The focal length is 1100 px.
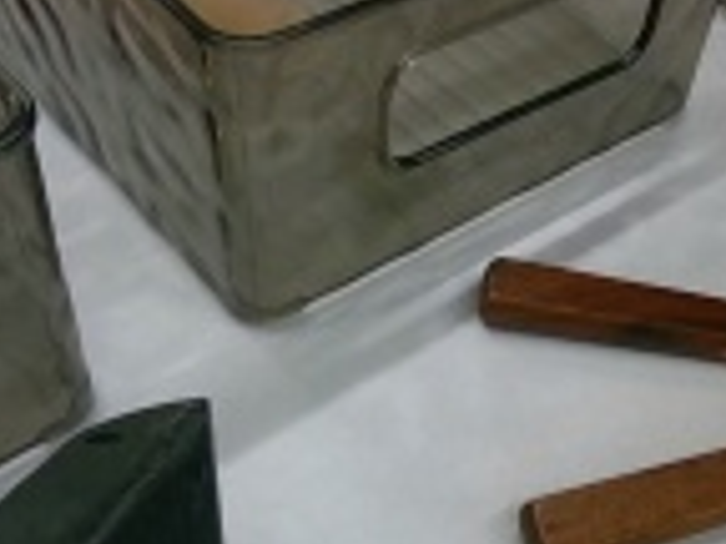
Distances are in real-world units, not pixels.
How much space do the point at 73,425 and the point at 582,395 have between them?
10.8 centimetres

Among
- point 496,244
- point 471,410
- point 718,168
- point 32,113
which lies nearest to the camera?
point 32,113

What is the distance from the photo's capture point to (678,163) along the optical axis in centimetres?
29.9

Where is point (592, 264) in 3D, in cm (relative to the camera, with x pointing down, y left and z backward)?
(-0.2, -5.8, -27.2)

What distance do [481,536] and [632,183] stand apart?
0.390 ft

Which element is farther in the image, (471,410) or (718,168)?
(718,168)

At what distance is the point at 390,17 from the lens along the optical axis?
0.214m

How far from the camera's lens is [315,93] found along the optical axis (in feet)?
0.709

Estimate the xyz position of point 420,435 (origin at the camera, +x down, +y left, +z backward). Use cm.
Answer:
(3.5, -1.3, -23.5)

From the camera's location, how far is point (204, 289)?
0.862 ft

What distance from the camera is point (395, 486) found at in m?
0.226

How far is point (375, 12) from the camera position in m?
0.210

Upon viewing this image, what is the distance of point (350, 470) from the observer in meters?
0.229

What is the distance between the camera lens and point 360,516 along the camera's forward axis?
0.221m

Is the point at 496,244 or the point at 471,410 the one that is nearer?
the point at 471,410

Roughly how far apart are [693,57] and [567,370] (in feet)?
0.339

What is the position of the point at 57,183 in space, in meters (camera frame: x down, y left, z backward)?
(-0.021, 0.073, -0.286)

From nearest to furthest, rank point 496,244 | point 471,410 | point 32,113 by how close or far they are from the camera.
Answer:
point 32,113 < point 471,410 < point 496,244

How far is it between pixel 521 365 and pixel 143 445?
0.167 m

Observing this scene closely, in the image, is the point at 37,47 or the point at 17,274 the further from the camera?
the point at 37,47

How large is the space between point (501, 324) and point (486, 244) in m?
0.029

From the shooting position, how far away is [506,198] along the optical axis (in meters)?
0.281

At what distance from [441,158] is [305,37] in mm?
58
